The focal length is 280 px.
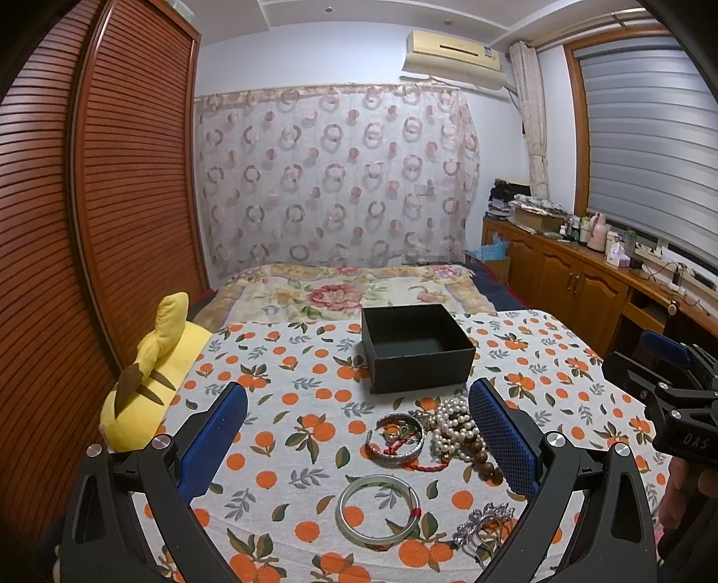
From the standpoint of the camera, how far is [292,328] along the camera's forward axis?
0.47 metres

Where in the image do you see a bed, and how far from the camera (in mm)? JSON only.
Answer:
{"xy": [359, 292], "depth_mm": 1308}

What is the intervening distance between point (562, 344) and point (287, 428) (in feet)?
1.55

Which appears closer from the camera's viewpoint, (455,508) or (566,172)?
(455,508)

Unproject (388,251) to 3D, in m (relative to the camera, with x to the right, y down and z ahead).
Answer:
(0.248, -0.447, 2.271)

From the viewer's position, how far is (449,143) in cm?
188.8

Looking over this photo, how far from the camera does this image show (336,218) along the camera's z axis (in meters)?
2.11

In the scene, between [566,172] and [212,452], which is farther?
[566,172]

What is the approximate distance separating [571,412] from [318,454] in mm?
320

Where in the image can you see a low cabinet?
[597,278]

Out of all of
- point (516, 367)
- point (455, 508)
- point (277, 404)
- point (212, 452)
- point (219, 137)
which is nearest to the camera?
point (212, 452)

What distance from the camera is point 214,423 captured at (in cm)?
7.9

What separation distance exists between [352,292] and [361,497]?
1117 mm

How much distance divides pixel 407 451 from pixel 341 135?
215.9 centimetres

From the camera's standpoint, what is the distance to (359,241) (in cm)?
221.2

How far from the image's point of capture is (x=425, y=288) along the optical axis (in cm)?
134.9

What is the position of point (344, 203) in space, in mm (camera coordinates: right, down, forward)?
(-109, -799, 2071)

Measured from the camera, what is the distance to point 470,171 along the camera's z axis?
2.00m

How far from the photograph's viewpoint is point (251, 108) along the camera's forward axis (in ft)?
5.36
